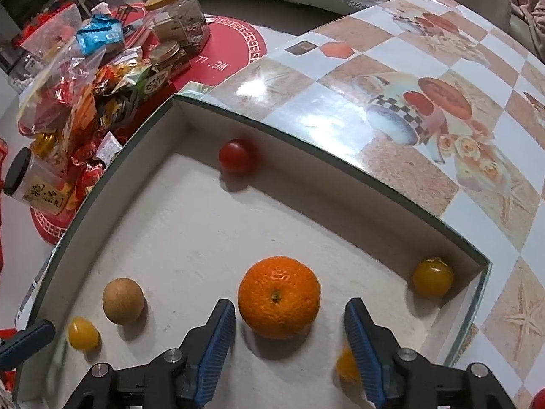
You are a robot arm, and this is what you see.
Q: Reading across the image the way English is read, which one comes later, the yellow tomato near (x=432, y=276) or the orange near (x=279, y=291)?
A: The yellow tomato
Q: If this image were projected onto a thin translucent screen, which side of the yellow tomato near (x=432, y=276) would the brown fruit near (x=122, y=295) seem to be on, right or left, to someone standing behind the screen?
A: Right
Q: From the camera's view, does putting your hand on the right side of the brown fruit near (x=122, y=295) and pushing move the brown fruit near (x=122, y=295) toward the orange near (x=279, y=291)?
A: No
